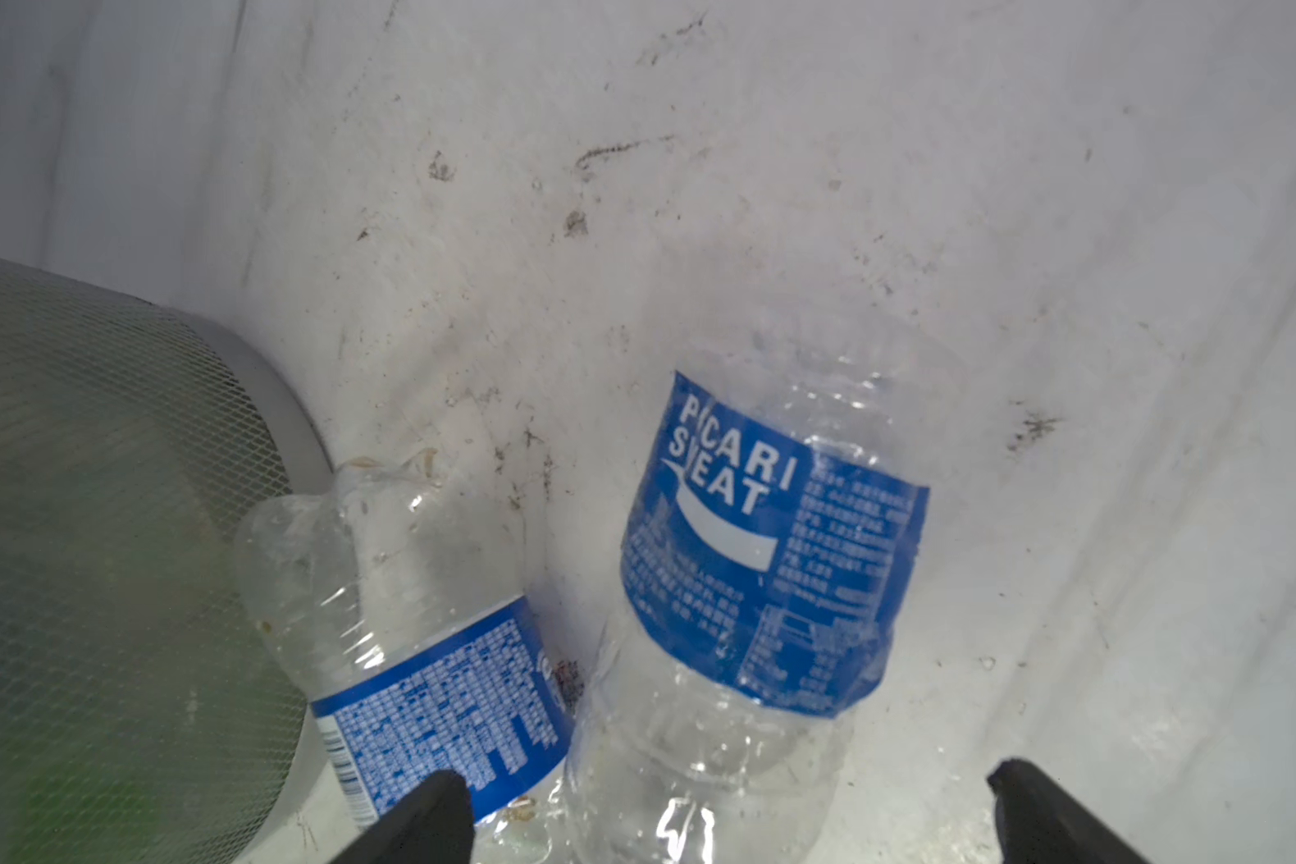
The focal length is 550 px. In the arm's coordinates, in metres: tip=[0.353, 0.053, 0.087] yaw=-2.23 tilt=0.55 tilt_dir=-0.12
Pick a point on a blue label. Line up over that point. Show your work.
Blue label: at (770, 535)
Where the gripper would land: (742, 751)
Error right in the image ≈ 0.007 m
Error up in the image ≈ 0.040 m
Image right, in the arm's axes = (cos(yaw), sin(yaw)) = (cos(-2.23), sin(-2.23)) = (-0.612, -0.790)
Image up, in the arm's axes = (-sin(yaw), cos(yaw)) = (0.790, -0.612)
Move = error right × image right + error up × image up = 0.007 × (-0.612, -0.790) + 0.040 × (0.790, -0.612) = (0.027, -0.030) m
Target = tip + move = (0.353, 0.053) + (0.027, -0.030) = (0.380, 0.023) m
Distance to move = √(0.027² + (-0.030)²) = 0.040 m
Lined up already (within 0.02 m)? 0.040 ≥ 0.02, so no
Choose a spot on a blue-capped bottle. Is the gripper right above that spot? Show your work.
Blue-capped bottle: at (376, 569)
Where the gripper would land: (742, 751)
Error right in the image ≈ -0.095 m
Error up in the image ≈ 0.029 m
Image right, in the arm's axes = (cos(yaw), sin(yaw)) = (cos(-2.23), sin(-2.23)) = (-0.612, -0.790)
Image up, in the arm's axes = (-sin(yaw), cos(yaw)) = (0.790, -0.612)
Move = error right × image right + error up × image up = -0.095 × (-0.612, -0.790) + 0.029 × (0.790, -0.612) = (0.081, 0.057) m
Target = tip + move = (0.353, 0.053) + (0.081, 0.057) = (0.434, 0.110) m
Distance to move = √(0.081² + 0.057²) = 0.099 m
Lined up (within 0.02 m)? 0.099 ≥ 0.02, so no
